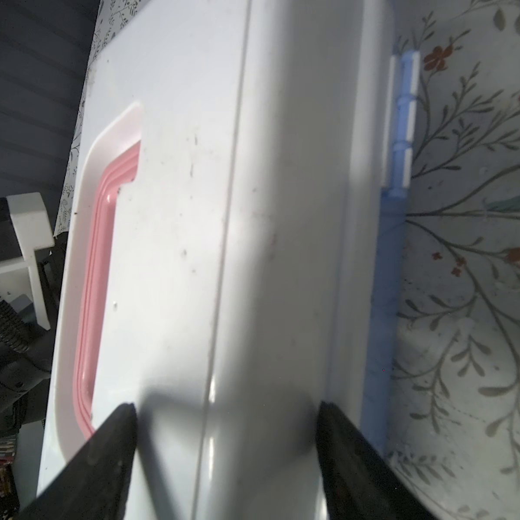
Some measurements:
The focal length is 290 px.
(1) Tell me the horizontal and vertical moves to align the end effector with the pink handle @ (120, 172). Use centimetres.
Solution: Left by 4.7 cm, up by 5.9 cm.
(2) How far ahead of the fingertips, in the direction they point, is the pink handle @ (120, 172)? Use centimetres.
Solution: ~7.2 cm.
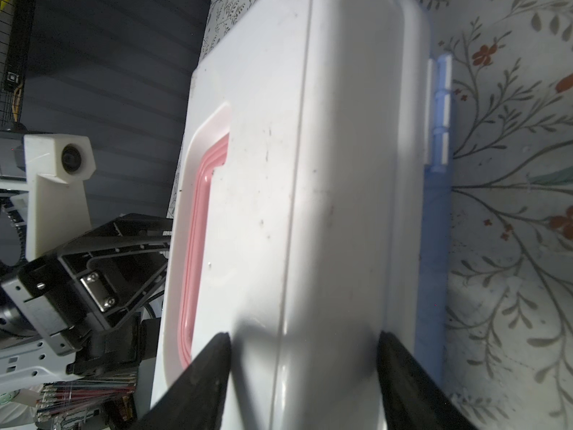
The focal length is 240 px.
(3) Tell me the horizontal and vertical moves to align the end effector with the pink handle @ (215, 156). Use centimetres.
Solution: Left by 5.0 cm, up by 5.0 cm.
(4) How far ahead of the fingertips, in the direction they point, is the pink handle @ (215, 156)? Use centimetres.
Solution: ~7.5 cm.
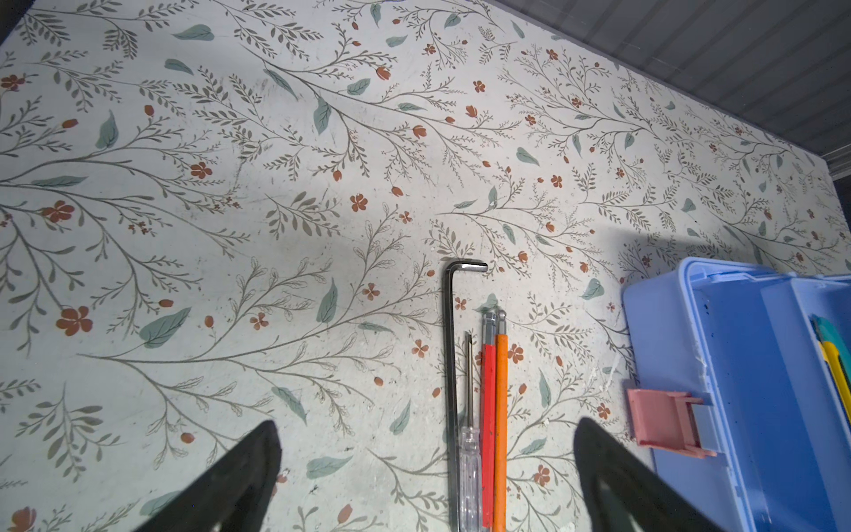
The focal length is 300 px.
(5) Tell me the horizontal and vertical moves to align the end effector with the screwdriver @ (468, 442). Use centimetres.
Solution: Right by 3.6 cm, down by 13.8 cm.
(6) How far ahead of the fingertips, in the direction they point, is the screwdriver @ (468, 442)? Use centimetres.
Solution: ~9.4 cm.
